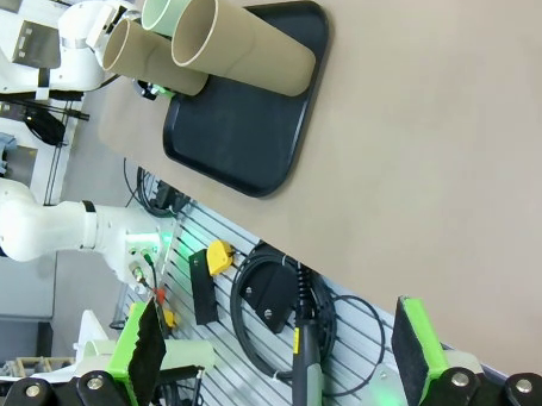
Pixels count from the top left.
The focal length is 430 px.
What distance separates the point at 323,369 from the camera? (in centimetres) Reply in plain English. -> In this image, the depth of the point at 323,369 is roughly 62.0 centimetres.
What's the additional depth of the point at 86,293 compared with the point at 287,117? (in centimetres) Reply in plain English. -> The camera's distance to the point at 86,293 is greater than its distance to the point at 287,117 by 317.0 centimetres.
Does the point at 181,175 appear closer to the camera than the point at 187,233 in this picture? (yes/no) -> Yes.
